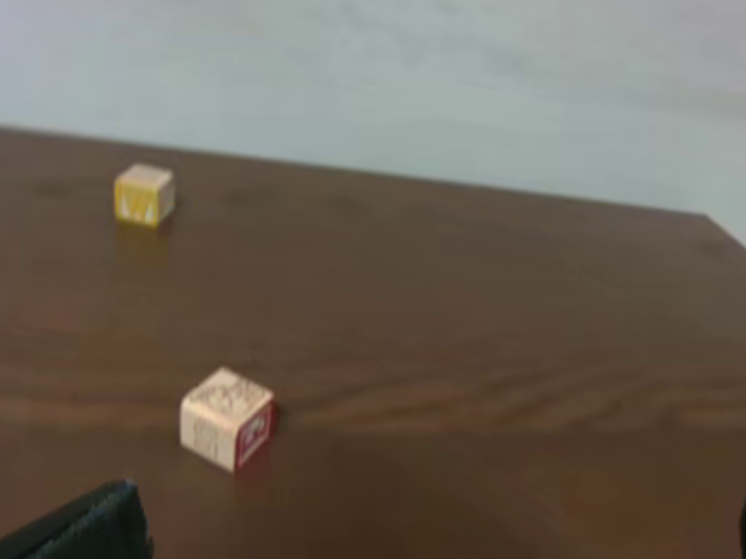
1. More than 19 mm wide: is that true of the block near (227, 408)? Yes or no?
Yes
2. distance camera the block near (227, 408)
It's about 27 cm away.
